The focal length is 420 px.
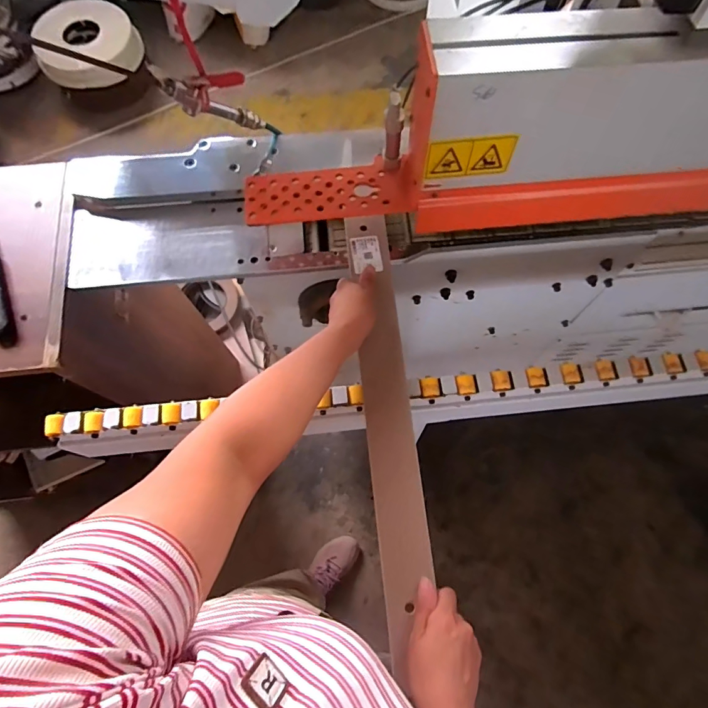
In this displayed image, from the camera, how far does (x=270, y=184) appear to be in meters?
0.620

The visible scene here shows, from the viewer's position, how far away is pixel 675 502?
143.6cm

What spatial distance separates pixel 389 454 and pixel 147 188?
57.0 cm

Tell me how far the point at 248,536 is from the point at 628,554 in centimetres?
140.4

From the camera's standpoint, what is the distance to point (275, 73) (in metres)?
2.278

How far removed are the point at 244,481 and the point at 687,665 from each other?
5.784ft

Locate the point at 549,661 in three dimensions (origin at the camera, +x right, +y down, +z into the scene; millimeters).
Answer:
(618, 969, 1197)

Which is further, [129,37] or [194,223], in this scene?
[129,37]

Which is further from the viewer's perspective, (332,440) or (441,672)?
(332,440)

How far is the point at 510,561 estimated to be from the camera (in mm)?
1326

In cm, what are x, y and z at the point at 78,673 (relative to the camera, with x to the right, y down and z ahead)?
(-11.3, 13.2, 16.7)

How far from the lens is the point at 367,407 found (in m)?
0.545

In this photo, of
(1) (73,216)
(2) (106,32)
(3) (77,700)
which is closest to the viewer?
(3) (77,700)

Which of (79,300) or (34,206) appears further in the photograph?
(34,206)

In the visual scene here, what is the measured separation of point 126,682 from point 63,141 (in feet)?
9.384

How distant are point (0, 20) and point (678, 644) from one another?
3.708 meters

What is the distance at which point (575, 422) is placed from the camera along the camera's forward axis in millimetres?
1489

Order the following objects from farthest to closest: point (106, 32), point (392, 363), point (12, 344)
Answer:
1. point (106, 32)
2. point (12, 344)
3. point (392, 363)

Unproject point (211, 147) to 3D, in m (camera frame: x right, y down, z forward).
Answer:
(-0.219, -0.317, 0.707)

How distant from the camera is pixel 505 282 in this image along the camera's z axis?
79.5cm

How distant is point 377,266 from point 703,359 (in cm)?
50.7

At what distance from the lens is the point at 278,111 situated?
6.730 ft

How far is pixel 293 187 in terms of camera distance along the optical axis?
0.614m
